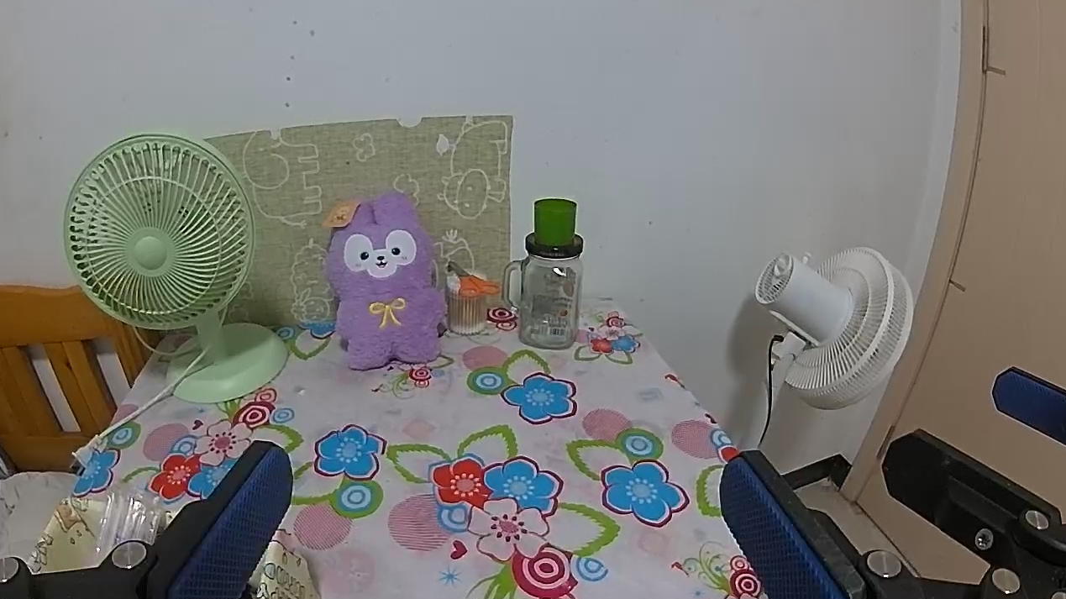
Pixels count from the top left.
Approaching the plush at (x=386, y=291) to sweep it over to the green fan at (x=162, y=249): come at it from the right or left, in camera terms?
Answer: Right.
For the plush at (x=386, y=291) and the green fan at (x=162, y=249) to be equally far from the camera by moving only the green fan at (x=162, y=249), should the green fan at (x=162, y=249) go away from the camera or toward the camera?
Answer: Away from the camera.
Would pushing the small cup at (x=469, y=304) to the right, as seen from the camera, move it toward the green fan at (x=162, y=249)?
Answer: No.
